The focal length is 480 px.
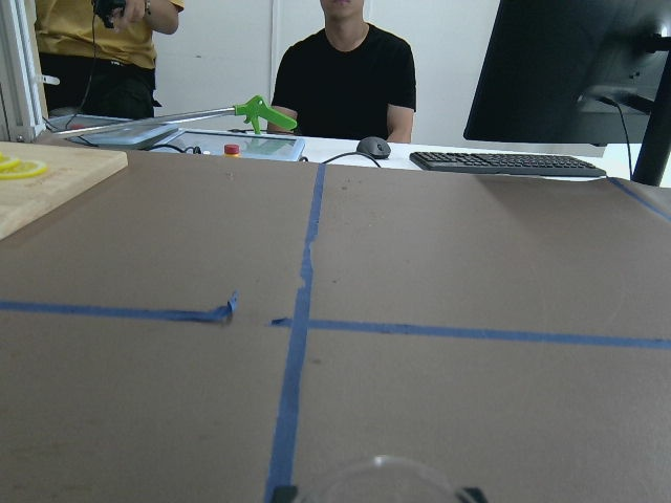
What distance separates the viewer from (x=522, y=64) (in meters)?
0.68

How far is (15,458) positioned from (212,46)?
8.109 feet

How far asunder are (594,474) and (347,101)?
151.6 cm

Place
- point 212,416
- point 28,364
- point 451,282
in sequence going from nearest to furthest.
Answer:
point 212,416 < point 28,364 < point 451,282

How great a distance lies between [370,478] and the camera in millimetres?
199

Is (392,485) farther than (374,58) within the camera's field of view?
No

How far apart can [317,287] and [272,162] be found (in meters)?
0.35

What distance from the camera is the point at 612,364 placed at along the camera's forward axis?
0.935ft

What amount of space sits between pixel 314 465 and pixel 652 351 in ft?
0.76

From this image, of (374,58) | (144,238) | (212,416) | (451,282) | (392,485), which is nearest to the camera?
(392,485)

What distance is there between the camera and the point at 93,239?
38.9 cm

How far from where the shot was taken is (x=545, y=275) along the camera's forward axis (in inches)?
15.38

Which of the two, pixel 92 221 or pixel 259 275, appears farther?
pixel 92 221

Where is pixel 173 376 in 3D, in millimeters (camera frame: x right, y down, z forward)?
(-83, 65, 247)

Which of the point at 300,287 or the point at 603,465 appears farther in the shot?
the point at 300,287

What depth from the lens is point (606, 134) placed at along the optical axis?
78.6 cm

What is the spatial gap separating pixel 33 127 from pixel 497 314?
0.60 meters

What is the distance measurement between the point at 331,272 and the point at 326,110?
4.407ft

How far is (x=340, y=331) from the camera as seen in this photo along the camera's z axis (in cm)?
29.5

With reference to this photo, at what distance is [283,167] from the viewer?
635 mm

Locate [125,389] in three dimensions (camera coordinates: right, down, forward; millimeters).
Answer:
(-103, 68, 236)

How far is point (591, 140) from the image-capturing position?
78.3 cm

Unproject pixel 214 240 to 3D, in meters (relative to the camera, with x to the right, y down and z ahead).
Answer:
(-0.102, -0.008, 0.405)
